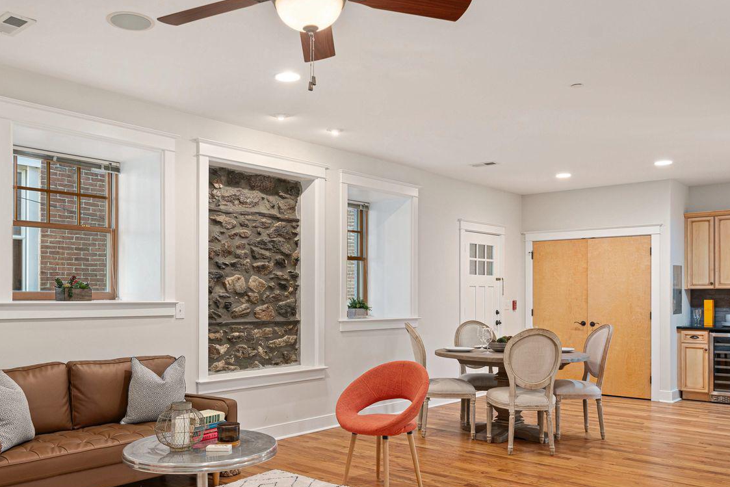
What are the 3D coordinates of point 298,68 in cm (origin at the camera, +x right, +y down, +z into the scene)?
(-43, -107, 424)

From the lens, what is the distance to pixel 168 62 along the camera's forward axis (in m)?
4.04

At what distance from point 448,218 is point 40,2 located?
17.9 feet

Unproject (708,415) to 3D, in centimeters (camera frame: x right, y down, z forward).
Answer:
(360, 183, 721)

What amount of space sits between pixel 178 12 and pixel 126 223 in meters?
2.28

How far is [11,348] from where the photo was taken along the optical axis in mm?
3951

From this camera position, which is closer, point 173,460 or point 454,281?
point 173,460

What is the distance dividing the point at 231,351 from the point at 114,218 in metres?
1.52

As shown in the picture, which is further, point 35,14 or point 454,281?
point 454,281

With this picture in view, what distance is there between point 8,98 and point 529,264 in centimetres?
706

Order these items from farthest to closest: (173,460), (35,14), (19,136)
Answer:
(19,136) → (35,14) → (173,460)

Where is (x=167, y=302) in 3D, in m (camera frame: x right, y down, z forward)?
(-1.48, 0.44, 4.84)

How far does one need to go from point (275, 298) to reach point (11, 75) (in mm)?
2903

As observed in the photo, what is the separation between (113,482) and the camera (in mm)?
3564

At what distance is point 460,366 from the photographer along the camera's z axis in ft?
24.5

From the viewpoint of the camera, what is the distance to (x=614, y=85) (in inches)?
185

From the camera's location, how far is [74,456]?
337 cm

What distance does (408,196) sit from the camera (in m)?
7.32

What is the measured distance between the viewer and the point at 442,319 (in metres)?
7.74

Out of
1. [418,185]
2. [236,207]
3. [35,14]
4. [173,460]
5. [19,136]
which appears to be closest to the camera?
[173,460]

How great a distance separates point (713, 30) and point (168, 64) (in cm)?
304

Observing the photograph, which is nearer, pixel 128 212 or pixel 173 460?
pixel 173 460

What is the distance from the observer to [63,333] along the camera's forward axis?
166 inches
